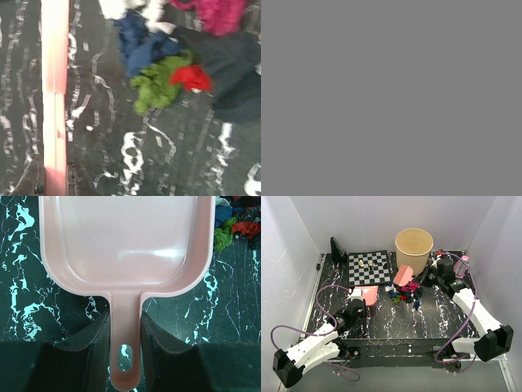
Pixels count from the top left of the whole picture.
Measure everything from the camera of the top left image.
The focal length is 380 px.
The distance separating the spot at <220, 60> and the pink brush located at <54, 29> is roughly 8 inches.
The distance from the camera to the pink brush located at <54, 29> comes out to 5 inches.
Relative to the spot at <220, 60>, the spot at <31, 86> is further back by 7 inches.
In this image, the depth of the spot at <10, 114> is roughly 20 inches.
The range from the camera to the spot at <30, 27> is 19 inches.
